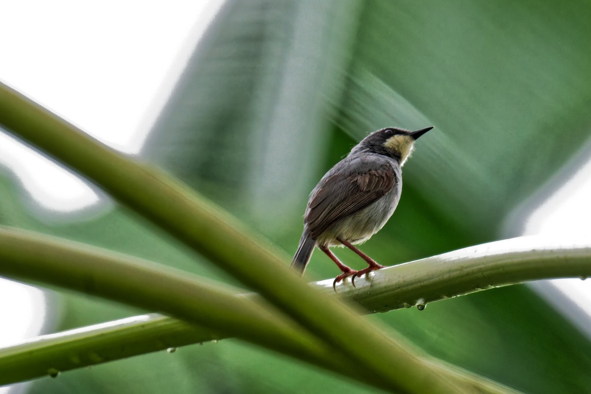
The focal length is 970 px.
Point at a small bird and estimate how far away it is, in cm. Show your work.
Position in the image: (356, 199)
Edges: (302, 273), (401, 129)
Apparent size = √((401 - 302)² + (273 - 129)²) = 175 px
Actual size ≈ 8.2 cm
Depth = focal length · actual size / apparent size = 970 · 8.2 / 175 = 45.5 cm
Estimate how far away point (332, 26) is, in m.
0.323
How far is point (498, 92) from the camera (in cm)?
32.3
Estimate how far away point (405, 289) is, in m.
0.249
